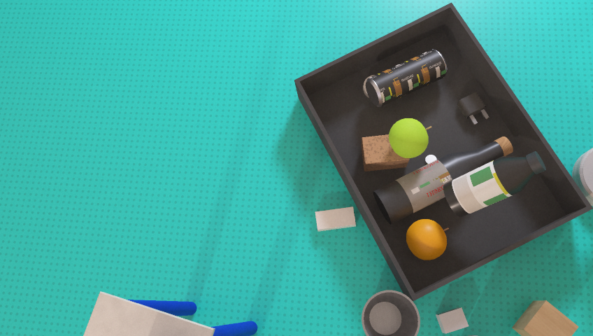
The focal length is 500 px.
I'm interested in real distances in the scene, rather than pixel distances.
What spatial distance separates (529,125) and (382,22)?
0.329m

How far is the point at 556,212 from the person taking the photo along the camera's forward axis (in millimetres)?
814

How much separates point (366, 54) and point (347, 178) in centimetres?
23.0

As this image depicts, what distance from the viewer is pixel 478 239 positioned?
0.815 m

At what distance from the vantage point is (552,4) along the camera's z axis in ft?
3.002

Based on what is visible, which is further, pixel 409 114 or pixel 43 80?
pixel 43 80

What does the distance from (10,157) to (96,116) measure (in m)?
0.177

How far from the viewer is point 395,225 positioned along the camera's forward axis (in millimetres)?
834

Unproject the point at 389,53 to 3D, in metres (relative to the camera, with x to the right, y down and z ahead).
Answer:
(0.169, -0.207, 0.908)

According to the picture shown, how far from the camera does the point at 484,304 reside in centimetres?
79.1

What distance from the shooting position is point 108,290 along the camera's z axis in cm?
85.5

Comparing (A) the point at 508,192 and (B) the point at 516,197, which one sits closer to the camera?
(A) the point at 508,192

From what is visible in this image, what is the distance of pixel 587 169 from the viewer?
796mm

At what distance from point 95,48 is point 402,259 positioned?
27.78 inches

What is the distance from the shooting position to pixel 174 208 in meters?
0.882

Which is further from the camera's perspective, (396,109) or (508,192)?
(396,109)

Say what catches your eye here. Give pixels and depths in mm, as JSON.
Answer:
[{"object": "bottle", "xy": [433, 180], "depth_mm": 787}, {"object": "block", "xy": [452, 320], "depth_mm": 762}]

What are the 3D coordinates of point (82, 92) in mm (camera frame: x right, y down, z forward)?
(-412, -146, 962)
